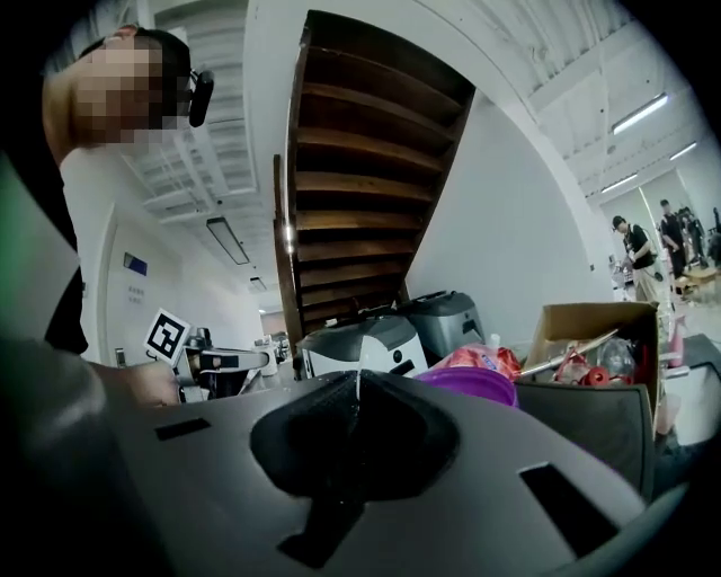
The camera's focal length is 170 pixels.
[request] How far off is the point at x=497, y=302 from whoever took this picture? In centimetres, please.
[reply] approximately 107.2 cm
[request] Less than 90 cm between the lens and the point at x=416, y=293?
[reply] no
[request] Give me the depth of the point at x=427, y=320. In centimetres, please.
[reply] approximately 105.7 cm
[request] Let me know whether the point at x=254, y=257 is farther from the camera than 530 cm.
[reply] no
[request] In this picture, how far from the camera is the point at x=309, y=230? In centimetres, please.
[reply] approximately 115.5 cm
